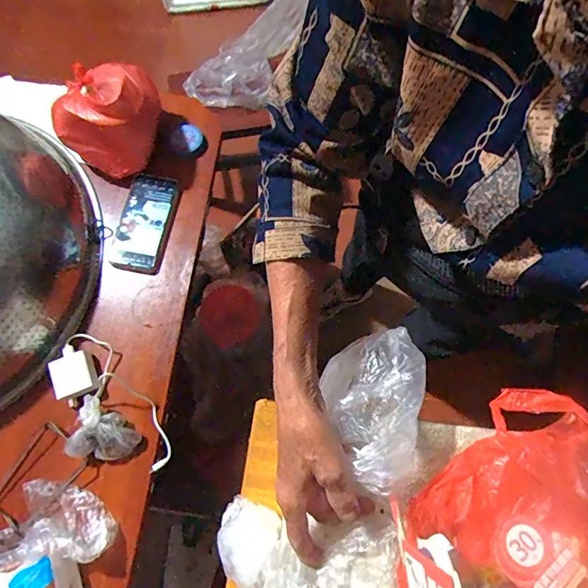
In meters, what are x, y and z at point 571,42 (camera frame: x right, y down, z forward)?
(0.098, -0.088, 0.150)

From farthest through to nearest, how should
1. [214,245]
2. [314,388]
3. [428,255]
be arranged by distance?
[214,245] > [428,255] > [314,388]

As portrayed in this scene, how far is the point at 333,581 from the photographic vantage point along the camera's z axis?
0.38 meters

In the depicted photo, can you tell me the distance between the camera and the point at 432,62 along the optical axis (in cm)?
23.2

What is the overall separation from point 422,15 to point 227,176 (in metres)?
1.21

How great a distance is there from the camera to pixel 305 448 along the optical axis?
336 millimetres

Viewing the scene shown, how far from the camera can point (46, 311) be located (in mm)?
645

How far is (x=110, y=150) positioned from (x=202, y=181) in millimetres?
151

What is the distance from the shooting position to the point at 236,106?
44.70 inches

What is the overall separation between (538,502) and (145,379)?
1.687 ft

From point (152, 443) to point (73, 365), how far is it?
16.5cm

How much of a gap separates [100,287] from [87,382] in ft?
0.47

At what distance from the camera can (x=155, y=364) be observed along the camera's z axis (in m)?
0.65

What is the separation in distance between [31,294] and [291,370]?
1.505 ft

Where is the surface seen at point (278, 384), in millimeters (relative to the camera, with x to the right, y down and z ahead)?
(-12, 74, 349)

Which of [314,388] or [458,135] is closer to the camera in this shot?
[458,135]

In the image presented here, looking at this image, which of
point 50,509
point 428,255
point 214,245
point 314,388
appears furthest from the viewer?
point 214,245

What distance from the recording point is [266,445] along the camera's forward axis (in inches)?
26.49

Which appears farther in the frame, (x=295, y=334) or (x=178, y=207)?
(x=178, y=207)

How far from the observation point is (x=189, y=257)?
0.70 metres

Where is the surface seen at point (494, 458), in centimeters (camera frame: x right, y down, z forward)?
(18.7, 15.3, 39.6)

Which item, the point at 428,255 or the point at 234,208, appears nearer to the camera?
the point at 428,255

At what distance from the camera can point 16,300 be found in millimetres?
588
